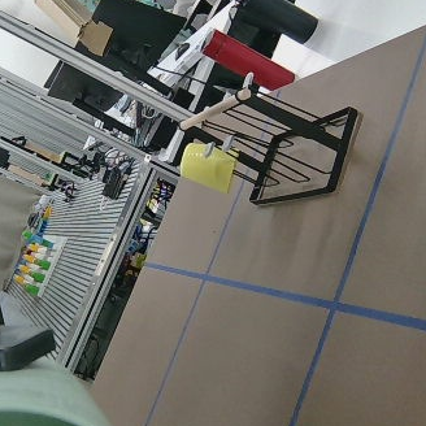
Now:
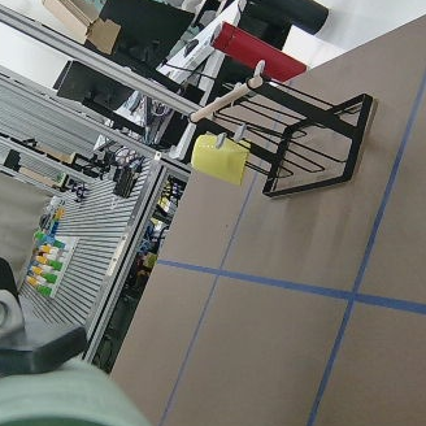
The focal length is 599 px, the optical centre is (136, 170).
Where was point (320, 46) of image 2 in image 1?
[309, 55]
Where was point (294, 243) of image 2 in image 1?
[278, 251]
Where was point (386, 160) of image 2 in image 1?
[369, 173]
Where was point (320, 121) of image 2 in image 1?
[305, 132]
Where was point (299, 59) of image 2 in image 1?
[288, 68]
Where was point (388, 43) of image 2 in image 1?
[374, 58]
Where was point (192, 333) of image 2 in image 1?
[178, 336]
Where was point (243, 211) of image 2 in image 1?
[230, 217]
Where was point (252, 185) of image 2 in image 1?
[239, 192]
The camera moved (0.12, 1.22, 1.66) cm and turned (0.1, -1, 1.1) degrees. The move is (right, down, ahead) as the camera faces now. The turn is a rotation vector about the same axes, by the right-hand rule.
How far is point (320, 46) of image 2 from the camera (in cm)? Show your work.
Same point in image 1: (309, 55)
Lens distortion: small
With the camera's turn undone = (309, 55) rotated by (-0.1, 1, -1.1) degrees = (318, 52)
Disparity in y = 52 − 46 = 6 px, too small to triangulate
Estimated depth ≈ 137.1 cm
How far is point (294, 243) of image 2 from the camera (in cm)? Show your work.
Same point in image 1: (278, 251)
Lens distortion: small
With the camera's turn undone = (278, 251) rotated by (-0.1, 1, -1.1) degrees = (291, 250)
Disparity in y = 250 − 243 = 7 px, too small to triangulate
Estimated depth ≈ 87.8 cm
